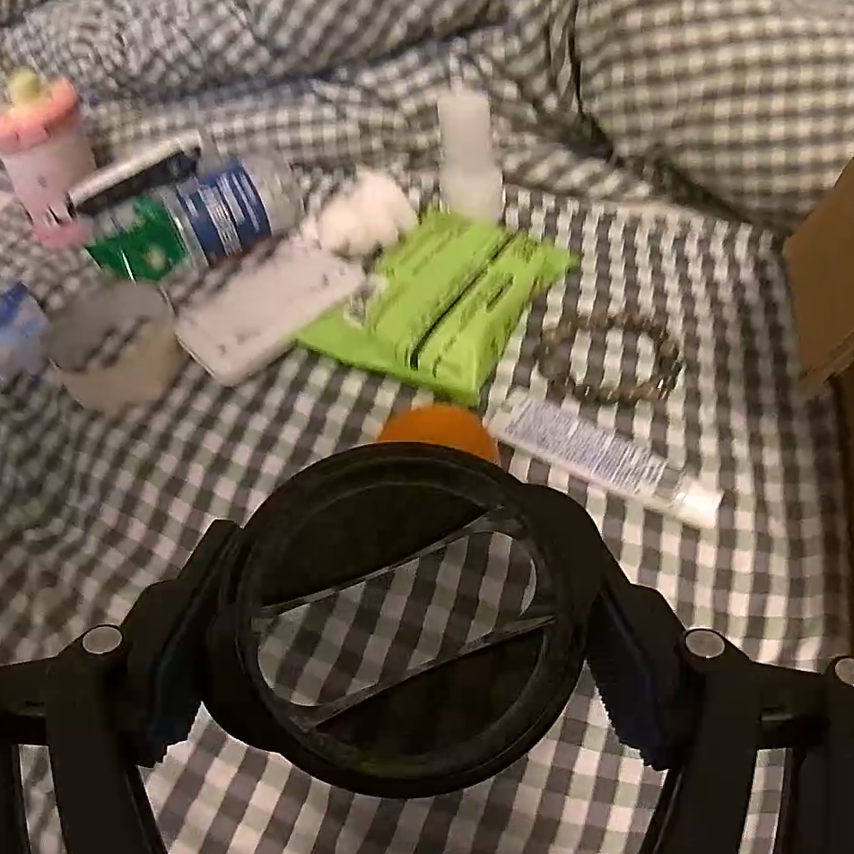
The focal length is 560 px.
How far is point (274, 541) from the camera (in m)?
0.09
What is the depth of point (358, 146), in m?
0.42
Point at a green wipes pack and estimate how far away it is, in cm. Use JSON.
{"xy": [441, 304], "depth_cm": 28.0}
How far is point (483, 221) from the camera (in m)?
0.32
